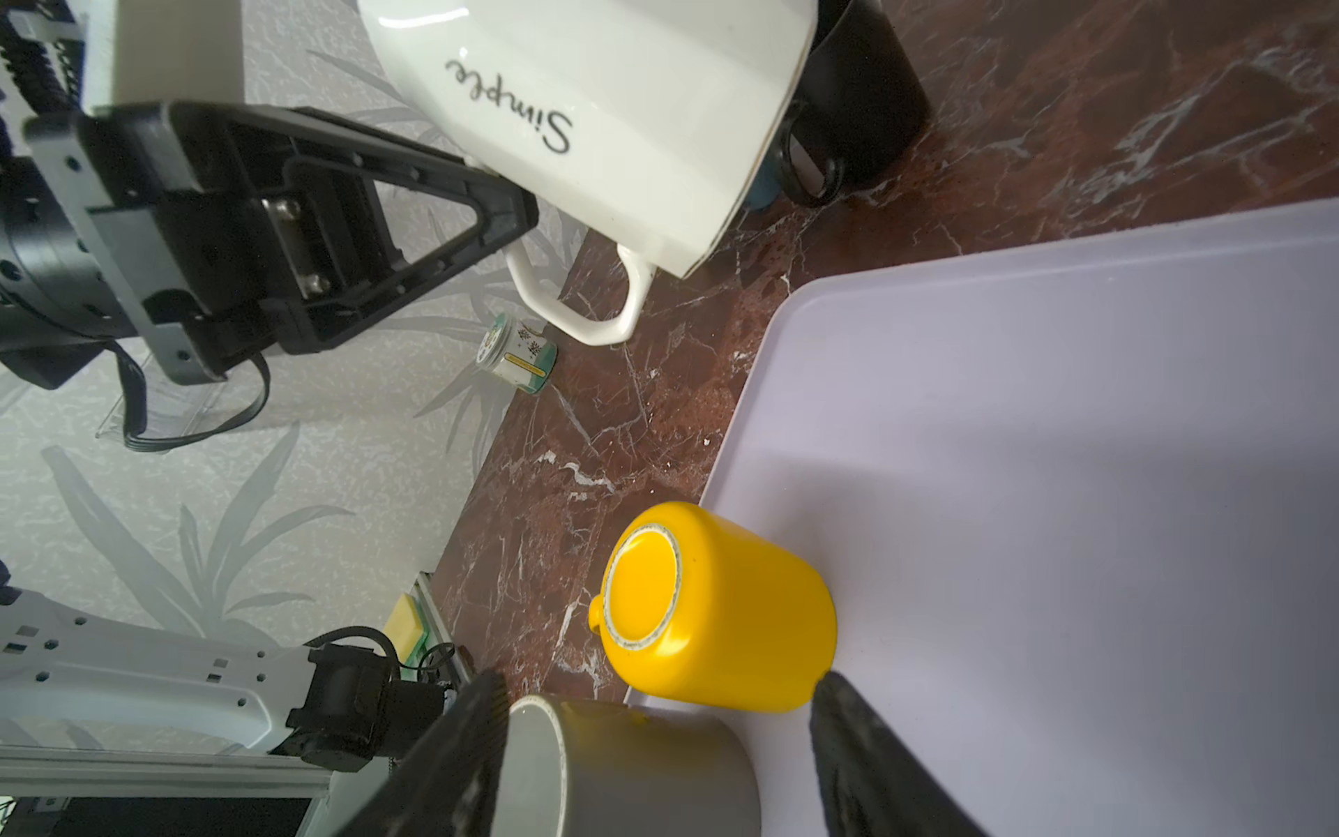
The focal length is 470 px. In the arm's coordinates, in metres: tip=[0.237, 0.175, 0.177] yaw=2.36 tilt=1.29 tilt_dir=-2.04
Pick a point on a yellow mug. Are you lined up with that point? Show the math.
Yellow mug: at (713, 617)
Spot straight below the gripper: (958, 756)
Error right in the image ≈ -0.044 m
Error up in the image ≈ 0.041 m
Image right, in the arm's axes = (cos(yaw), sin(yaw)) = (cos(2.36), sin(2.36)) = (-0.710, 0.704)
Image up, in the arm's axes = (-sin(yaw), cos(yaw)) = (-0.704, -0.710)
Move = error right × image right + error up × image up = -0.044 × (-0.710, 0.704) + 0.041 × (-0.704, -0.710) = (0.002, -0.060) m
New position = tip + move = (0.237, 0.175) + (0.002, -0.060) = (0.239, 0.115) m
Length of the move = √(0.002² + (-0.060)²) = 0.060 m
Lined up (within 0.02 m)? 0.060 ≥ 0.02, so no
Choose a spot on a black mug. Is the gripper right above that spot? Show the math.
Black mug: at (858, 111)
Spot straight below the gripper: (958, 756)
Error right in the image ≈ 0.087 m (measured parallel to the ground, though from here the point appears left of the landing spot)
Error up in the image ≈ 0.327 m
Image right, in the arm's axes = (cos(yaw), sin(yaw)) = (cos(2.36), sin(2.36)) = (-0.710, 0.704)
Image up, in the arm's axes = (-sin(yaw), cos(yaw)) = (-0.704, -0.710)
Move = error right × image right + error up × image up = 0.087 × (-0.710, 0.704) + 0.327 × (-0.704, -0.710) = (-0.292, -0.171) m
New position = tip + move = (0.237, 0.175) + (-0.292, -0.171) = (-0.055, 0.004) m
Length of the move = √((-0.292)² + (-0.171)²) = 0.338 m
Lined up (within 0.02 m)? 0.338 ≥ 0.02, so no
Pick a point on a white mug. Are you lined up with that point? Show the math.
White mug: at (621, 102)
Spot straight below the gripper: (958, 756)
Error right in the image ≈ 0.040 m (measured parallel to the ground, though from here the point appears left of the landing spot)
Error up in the image ≈ 0.113 m
Image right, in the arm's axes = (cos(yaw), sin(yaw)) = (cos(2.36), sin(2.36)) = (-0.710, 0.704)
Image up, in the arm's axes = (-sin(yaw), cos(yaw)) = (-0.704, -0.710)
Move = error right × image right + error up × image up = 0.040 × (-0.710, 0.704) + 0.113 × (-0.704, -0.710) = (-0.108, -0.052) m
New position = tip + move = (0.237, 0.175) + (-0.108, -0.052) = (0.129, 0.123) m
Length of the move = √((-0.108)² + (-0.052)²) = 0.120 m
Lined up (within 0.02 m)? 0.120 ≥ 0.02, so no
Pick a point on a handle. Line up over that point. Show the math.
Handle: at (597, 333)
Spot straight below the gripper: (958, 756)
Error right in the image ≈ -0.023 m
Error up in the image ≈ 0.118 m
Image right, in the arm's axes = (cos(yaw), sin(yaw)) = (cos(2.36), sin(2.36)) = (-0.710, 0.704)
Image up, in the arm's axes = (-sin(yaw), cos(yaw)) = (-0.704, -0.710)
Move = error right × image right + error up × image up = -0.023 × (-0.710, 0.704) + 0.118 × (-0.704, -0.710) = (-0.067, -0.100) m
New position = tip + move = (0.237, 0.175) + (-0.067, -0.100) = (0.170, 0.075) m
Length of the move = √((-0.067)² + (-0.100)²) = 0.120 m
Lined up before moving (within 0.02 m)? 0.120 ≥ 0.02, so no
